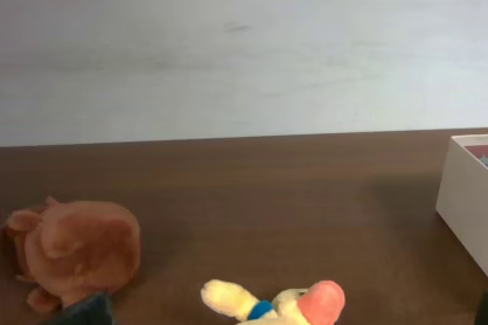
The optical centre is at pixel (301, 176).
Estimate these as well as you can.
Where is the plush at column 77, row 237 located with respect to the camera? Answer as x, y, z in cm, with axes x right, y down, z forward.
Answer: (-17.2, 4.8, 29.0)
